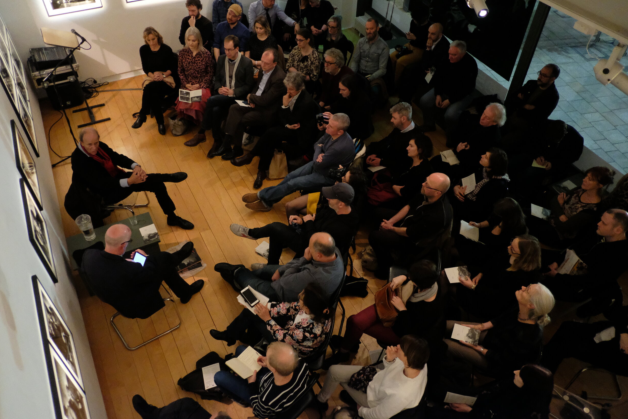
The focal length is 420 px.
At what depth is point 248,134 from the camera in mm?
6130

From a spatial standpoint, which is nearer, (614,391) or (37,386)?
(37,386)

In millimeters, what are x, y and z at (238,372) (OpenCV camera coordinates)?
(-604, 1292, 3364)

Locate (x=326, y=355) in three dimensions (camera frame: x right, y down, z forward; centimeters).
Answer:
(12, 139, 401)

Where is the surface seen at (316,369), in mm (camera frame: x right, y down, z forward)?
(23, 1348, 3574)

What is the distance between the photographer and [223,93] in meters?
6.03

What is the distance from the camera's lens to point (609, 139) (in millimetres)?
5380

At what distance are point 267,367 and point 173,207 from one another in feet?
8.47

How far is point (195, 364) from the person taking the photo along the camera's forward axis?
393 cm

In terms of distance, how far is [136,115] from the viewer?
6677 millimetres

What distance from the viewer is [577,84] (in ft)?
18.7

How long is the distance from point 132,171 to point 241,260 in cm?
165

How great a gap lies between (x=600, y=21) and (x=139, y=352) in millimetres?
4744

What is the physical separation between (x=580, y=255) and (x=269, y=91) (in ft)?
13.2

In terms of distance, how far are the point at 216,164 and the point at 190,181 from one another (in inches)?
19.2

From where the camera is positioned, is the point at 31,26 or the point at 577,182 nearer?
the point at 577,182

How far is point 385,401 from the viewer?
2897 millimetres

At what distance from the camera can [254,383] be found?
332 centimetres

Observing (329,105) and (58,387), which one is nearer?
(58,387)

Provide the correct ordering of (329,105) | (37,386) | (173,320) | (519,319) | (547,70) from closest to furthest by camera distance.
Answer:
(37,386) < (519,319) < (173,320) < (547,70) < (329,105)

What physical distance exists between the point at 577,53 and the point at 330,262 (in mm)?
4758

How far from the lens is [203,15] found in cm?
747

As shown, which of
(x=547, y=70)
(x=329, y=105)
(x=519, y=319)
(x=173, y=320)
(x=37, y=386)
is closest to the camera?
(x=37, y=386)
